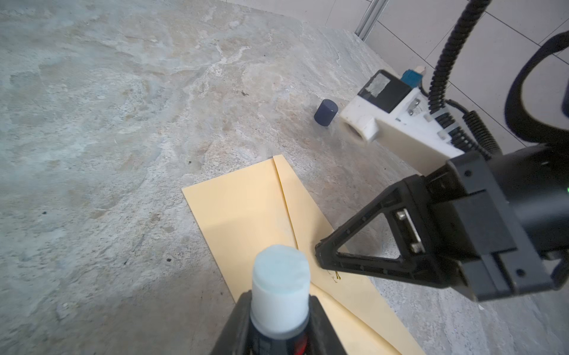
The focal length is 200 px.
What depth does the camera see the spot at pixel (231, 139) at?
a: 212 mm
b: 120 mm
a: 212 mm
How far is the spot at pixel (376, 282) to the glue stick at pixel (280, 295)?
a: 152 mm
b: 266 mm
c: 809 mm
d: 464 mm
a: 152 mm
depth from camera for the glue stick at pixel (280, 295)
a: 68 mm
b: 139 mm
a: 68 mm
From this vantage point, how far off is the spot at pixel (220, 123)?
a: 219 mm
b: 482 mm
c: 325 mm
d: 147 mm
a: 219 mm
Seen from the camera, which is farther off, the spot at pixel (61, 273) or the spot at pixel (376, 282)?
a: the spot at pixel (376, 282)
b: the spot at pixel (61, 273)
a: the spot at pixel (376, 282)
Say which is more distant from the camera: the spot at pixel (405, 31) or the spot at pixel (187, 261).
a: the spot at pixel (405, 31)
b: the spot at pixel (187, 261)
a: the spot at pixel (405, 31)
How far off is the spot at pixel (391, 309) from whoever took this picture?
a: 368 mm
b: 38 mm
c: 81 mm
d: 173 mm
d: 173 mm
